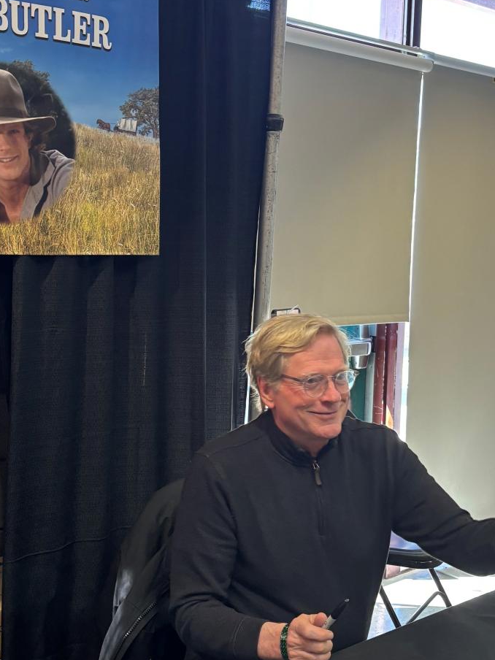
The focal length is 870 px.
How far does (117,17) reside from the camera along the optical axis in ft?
7.13

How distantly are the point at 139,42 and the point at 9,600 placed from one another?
4.68 ft

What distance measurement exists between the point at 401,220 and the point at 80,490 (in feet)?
5.19

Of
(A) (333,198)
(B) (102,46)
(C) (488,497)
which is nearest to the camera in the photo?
(B) (102,46)

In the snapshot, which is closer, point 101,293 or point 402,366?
point 101,293

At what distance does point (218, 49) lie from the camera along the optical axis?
238 cm

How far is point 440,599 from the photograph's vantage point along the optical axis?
3.52 m

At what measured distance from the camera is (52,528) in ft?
7.24

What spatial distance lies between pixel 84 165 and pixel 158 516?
0.89 m

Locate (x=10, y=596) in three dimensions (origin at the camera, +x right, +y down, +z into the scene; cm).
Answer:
(-58, 65, 214)

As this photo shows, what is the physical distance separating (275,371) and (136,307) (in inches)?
26.1

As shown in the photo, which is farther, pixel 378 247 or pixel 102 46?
pixel 378 247

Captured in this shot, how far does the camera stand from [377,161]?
308 cm

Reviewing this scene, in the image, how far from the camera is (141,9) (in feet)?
7.24

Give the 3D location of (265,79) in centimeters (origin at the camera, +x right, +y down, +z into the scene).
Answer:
(5, -72, 248)

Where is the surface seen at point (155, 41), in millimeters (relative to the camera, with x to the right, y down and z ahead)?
(-239, -749, 2237)

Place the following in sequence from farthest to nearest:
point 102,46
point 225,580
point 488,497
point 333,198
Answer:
1. point 488,497
2. point 333,198
3. point 102,46
4. point 225,580

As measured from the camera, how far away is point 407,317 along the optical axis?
3.26m

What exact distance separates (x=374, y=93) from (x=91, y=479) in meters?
1.67

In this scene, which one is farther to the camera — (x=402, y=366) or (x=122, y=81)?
(x=402, y=366)

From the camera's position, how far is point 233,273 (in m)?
2.47

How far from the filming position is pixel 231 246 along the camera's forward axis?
2.45 metres

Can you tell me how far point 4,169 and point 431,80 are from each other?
1.80m
